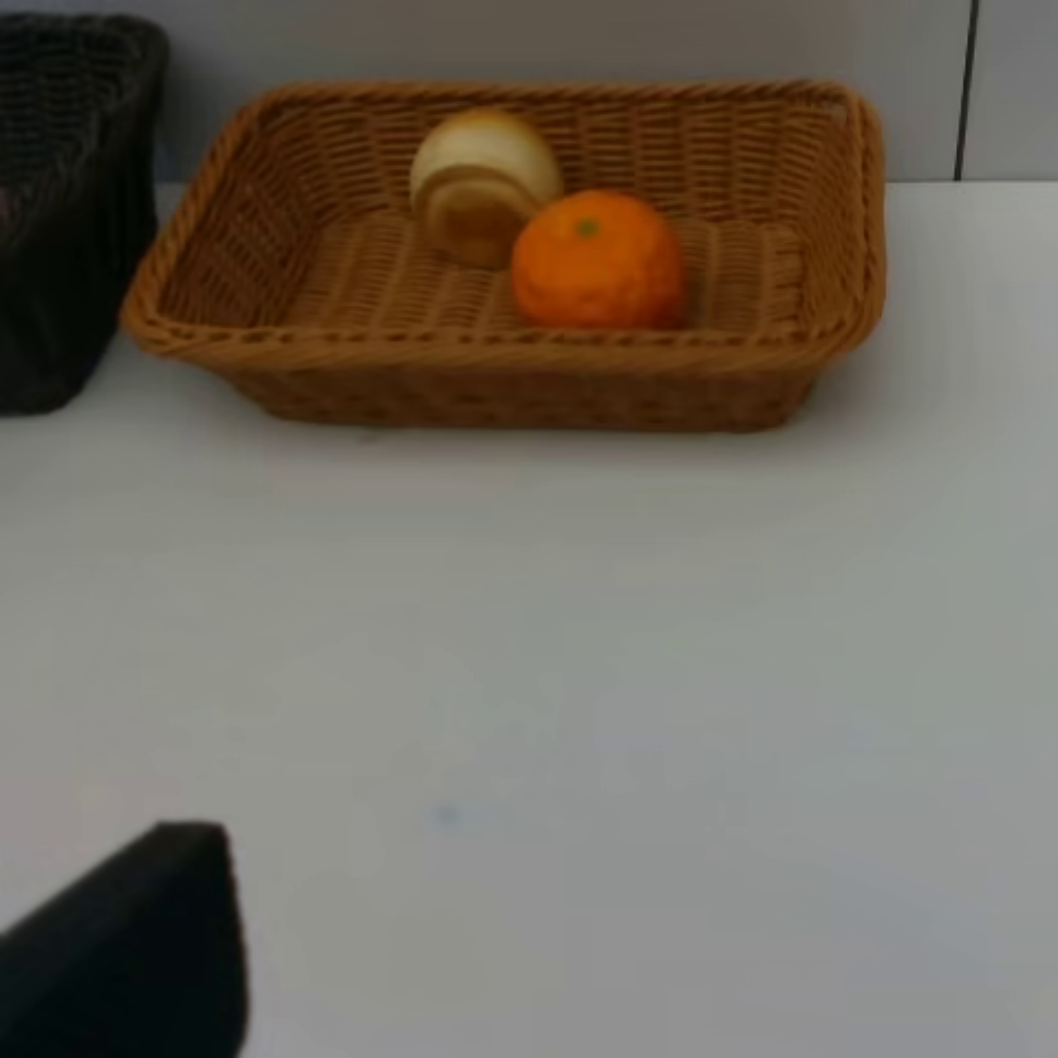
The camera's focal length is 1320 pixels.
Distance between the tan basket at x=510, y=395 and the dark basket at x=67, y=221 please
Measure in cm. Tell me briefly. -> About 18.7 cm apart.
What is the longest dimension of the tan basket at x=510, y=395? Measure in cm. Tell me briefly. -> I make the tan basket at x=510, y=395 about 29.1 cm.
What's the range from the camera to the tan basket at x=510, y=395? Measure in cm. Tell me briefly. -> 52.1 cm from the camera.
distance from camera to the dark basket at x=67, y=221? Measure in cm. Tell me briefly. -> About 52.7 cm.
